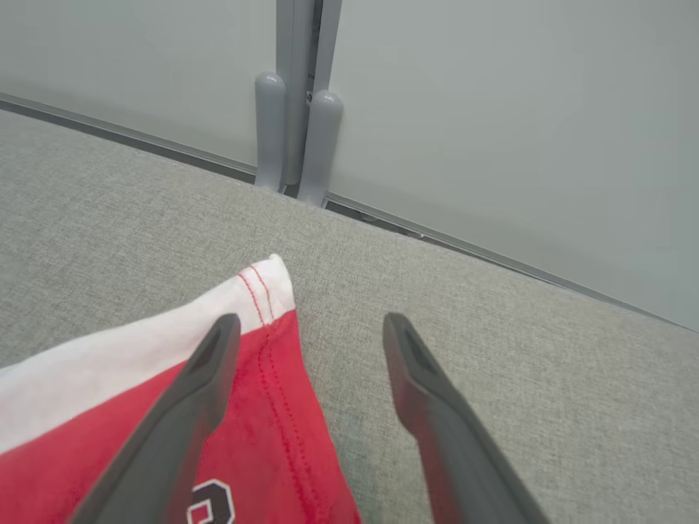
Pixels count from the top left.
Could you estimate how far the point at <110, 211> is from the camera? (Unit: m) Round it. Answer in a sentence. It's roughly 0.16 metres from the lens.
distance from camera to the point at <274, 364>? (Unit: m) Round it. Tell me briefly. Roughly 0.13 metres.
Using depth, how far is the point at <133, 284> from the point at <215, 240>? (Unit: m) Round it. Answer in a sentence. It comes to 0.04 metres.
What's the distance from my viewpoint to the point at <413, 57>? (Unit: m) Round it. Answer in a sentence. I'd estimate 0.38 metres.
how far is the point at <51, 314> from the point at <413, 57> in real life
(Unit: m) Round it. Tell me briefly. About 0.38 metres.
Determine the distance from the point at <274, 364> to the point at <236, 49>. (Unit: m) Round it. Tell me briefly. Roughly 0.39 metres in a straight line.
